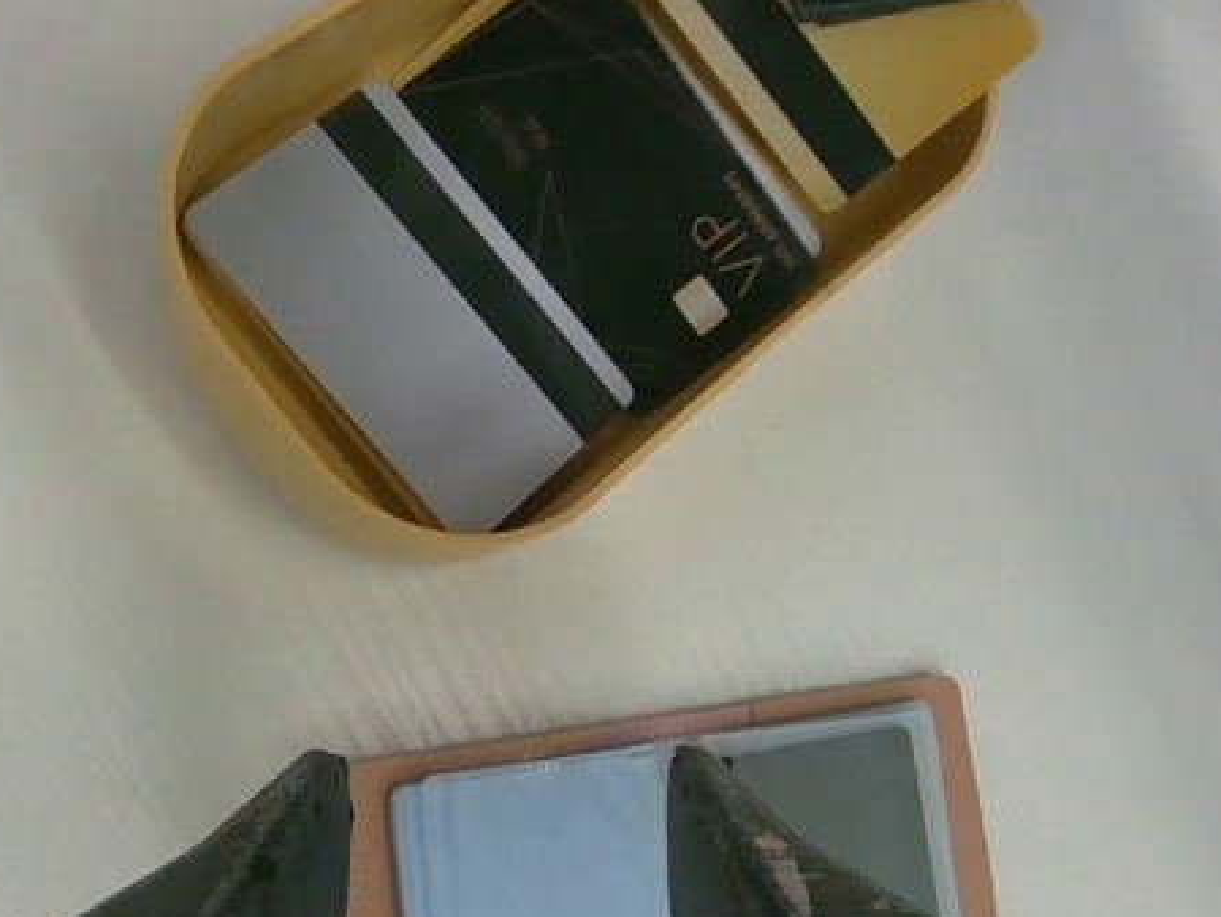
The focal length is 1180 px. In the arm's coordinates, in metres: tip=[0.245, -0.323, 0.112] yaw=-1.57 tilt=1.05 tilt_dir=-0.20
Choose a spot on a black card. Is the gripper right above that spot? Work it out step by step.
Black card: pixel (563, 112)
Where the gripper would land: (354, 782)
Offset right in the image ≈ 0.041 m
Offset up in the image ≈ 0.145 m
Image right, in the arm's axes = (cos(yaw), sin(yaw)) = (cos(-1.57), sin(-1.57)) = (0.001, -1.000)
Image up, in the arm's axes = (-sin(yaw), cos(yaw)) = (1.000, 0.001)
Move = offset right × image right + offset up × image up = 0.041 × (0.001, -1.000) + 0.145 × (1.000, 0.001) = (0.145, -0.041) m
Goal = tip + move = (0.245, -0.323) + (0.145, -0.041) = (0.390, -0.364) m
Length of the move = √(0.145² + (-0.041)²) = 0.151 m
Lined up (within 0.02 m)? 0.151 ≥ 0.02, so no
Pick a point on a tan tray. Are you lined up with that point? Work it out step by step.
Tan tray: pixel (362, 36)
Where the gripper would land: (354, 782)
Offset right in the image ≈ -0.007 m
Offset up in the image ≈ 0.144 m
Image right, in the arm's axes = (cos(yaw), sin(yaw)) = (cos(-1.57), sin(-1.57)) = (0.001, -1.000)
Image up, in the arm's axes = (-sin(yaw), cos(yaw)) = (1.000, 0.001)
Move = offset right × image right + offset up × image up = -0.007 × (0.001, -1.000) + 0.144 × (1.000, 0.001) = (0.144, 0.007) m
Goal = tip + move = (0.245, -0.323) + (0.144, 0.007) = (0.389, -0.316) m
Length of the move = √(0.144² + 0.007²) = 0.144 m
Lined up (within 0.02 m)? 0.144 ≥ 0.02, so no
